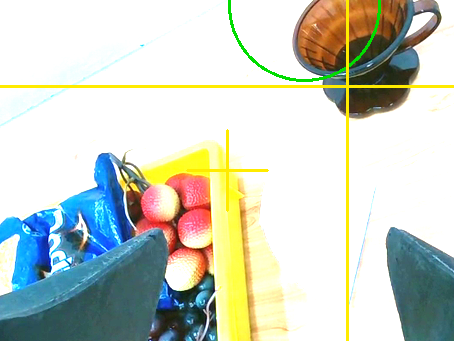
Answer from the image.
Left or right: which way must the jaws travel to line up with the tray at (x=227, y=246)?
I'm going with left.

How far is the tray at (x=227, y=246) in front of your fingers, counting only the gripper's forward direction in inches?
3.5 inches from the fingertips.

